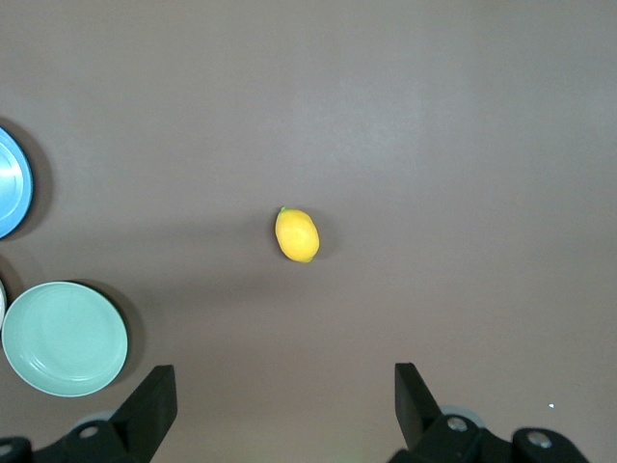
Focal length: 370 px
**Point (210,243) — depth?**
Roughly 60.5 cm.

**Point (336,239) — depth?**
Roughly 60.6 cm.

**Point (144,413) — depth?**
Roughly 12.0 cm.

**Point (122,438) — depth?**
Roughly 10.9 cm.

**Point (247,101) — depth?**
Roughly 56.4 cm.

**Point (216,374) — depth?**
Roughly 64.8 cm.

